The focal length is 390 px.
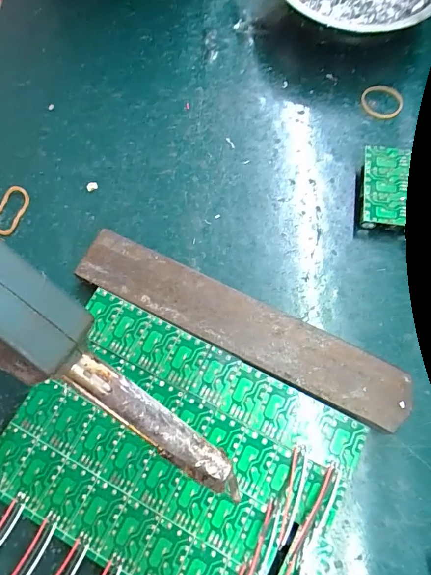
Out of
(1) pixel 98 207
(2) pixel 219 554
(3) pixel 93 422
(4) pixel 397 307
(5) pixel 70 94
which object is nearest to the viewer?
(2) pixel 219 554

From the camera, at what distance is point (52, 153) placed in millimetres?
279

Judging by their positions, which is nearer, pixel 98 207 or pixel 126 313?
pixel 126 313

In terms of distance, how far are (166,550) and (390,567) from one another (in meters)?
0.113

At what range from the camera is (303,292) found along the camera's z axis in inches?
9.47

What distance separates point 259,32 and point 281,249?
0.188 m

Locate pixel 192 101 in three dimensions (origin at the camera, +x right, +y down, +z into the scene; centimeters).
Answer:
(-1.7, -13.8, 28.9)

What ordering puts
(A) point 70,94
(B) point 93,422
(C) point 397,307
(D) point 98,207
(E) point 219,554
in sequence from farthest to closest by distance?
(A) point 70,94 → (D) point 98,207 → (C) point 397,307 → (B) point 93,422 → (E) point 219,554

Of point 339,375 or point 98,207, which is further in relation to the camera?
point 98,207

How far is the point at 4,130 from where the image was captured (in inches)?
11.52

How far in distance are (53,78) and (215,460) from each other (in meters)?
0.307

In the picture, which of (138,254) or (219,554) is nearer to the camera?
(219,554)

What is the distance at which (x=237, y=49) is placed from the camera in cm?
30.4

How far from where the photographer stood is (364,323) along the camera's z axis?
0.233 m

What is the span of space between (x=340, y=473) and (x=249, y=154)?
0.207 m

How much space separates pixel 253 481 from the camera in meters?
0.196

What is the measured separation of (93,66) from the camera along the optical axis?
12.10 inches

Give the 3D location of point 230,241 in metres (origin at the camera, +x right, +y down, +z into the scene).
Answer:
(0.010, -0.030, 0.253)

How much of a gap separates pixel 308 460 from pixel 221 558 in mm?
62

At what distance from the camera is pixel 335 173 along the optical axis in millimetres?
265

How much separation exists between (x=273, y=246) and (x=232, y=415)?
0.356 feet

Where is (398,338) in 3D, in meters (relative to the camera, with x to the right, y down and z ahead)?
(0.109, 0.030, 0.230)

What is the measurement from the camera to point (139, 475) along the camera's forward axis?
0.197 meters
